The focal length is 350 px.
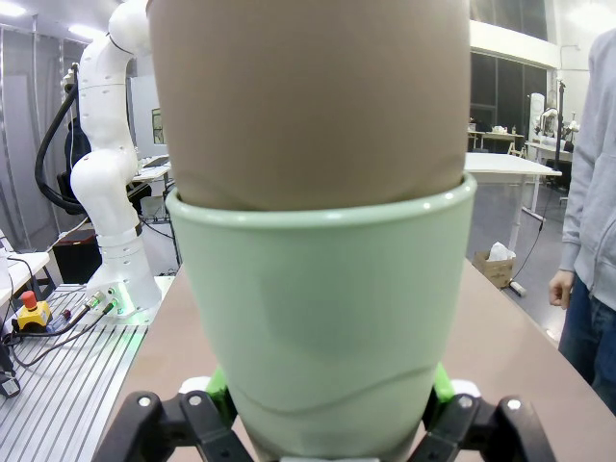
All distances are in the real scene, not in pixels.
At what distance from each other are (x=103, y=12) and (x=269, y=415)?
17.717 feet

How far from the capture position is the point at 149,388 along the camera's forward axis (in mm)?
385

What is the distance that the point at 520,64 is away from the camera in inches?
227.73

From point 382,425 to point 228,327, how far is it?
0.049m

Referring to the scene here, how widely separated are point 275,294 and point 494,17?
7553 millimetres

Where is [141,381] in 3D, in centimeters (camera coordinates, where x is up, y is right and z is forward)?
(-18.4, -21.9, 39.5)

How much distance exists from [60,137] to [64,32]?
1.589 meters

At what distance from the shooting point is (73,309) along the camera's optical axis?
0.776 m

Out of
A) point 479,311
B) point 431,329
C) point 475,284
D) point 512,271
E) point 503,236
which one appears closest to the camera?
point 431,329

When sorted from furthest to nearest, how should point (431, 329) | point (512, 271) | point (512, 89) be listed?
point (512, 89) → point (512, 271) → point (431, 329)

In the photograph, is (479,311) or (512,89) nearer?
(479,311)

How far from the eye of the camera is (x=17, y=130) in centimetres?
289.4

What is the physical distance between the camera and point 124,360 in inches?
24.79

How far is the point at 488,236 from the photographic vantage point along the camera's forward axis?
10.225 feet

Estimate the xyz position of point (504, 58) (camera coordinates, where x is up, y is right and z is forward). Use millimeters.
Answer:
(3858, 4124, 5629)

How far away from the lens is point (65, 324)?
0.706 m

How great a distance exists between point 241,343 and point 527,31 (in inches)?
313.73

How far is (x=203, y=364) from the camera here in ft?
1.417

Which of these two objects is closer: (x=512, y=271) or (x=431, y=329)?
(x=431, y=329)

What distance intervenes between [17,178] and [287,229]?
15.149 feet

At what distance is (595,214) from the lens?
51.8 centimetres

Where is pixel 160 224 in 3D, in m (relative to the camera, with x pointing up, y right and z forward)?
(0.139, -1.122, 2.466)

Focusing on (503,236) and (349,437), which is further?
(503,236)
